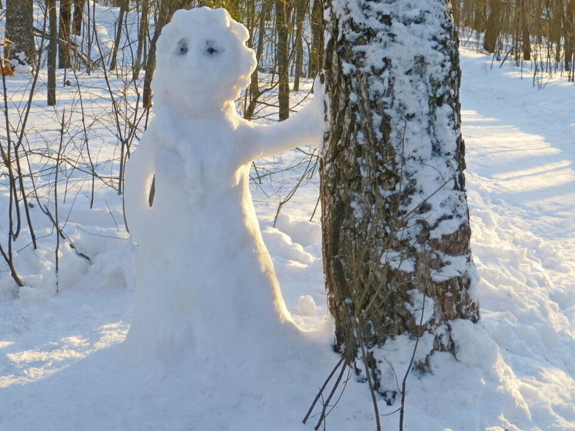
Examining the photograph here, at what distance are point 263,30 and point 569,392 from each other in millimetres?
4125

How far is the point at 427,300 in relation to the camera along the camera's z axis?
227cm

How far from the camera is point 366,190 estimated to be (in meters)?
2.24

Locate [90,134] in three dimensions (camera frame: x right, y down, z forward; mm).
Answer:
(-2154, -879, 6355)

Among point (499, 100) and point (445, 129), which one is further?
point (499, 100)

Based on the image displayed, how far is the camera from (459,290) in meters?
2.33

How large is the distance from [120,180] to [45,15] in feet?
5.16

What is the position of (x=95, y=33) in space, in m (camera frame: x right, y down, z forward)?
(-1.41, -1.33, 4.28)

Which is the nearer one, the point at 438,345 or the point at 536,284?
the point at 438,345

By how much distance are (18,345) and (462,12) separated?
2486 centimetres

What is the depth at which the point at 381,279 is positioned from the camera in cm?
223

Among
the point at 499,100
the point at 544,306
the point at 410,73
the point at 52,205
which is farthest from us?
the point at 499,100

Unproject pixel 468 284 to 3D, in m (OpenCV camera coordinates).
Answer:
(0.73, 0.28, 2.36)

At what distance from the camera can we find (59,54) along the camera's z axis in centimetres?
1243

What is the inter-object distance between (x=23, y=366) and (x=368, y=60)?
2.13 meters

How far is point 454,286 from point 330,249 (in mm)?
509

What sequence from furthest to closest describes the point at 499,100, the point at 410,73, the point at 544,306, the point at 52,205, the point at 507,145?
1. the point at 499,100
2. the point at 507,145
3. the point at 52,205
4. the point at 544,306
5. the point at 410,73

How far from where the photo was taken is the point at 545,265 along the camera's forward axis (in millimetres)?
4178

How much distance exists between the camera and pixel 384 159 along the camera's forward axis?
2198 mm

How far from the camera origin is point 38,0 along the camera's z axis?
470cm

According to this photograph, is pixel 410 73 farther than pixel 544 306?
No

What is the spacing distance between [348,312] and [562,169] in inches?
226

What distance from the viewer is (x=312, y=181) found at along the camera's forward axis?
243 inches
